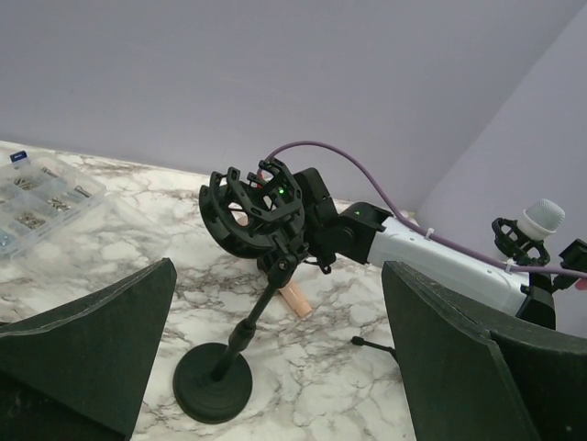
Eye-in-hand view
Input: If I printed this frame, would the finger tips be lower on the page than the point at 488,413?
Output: no
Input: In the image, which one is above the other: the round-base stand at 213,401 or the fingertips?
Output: the fingertips
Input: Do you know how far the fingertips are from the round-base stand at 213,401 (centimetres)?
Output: 39.6 centimetres
